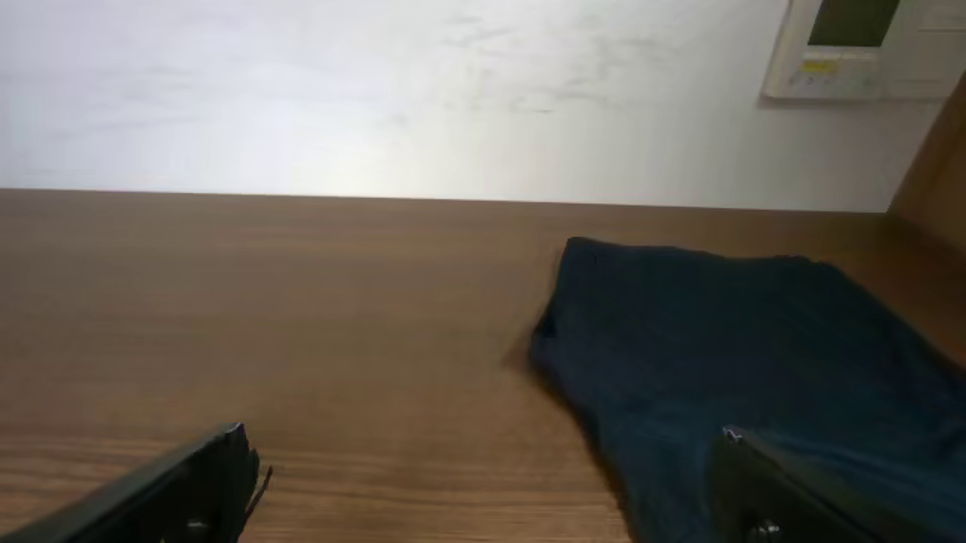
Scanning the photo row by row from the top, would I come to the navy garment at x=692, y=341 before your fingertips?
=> yes
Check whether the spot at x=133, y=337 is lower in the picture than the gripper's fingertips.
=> no
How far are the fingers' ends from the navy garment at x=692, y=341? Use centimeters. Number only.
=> 33
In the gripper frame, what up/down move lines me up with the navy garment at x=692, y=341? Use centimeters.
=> down 14
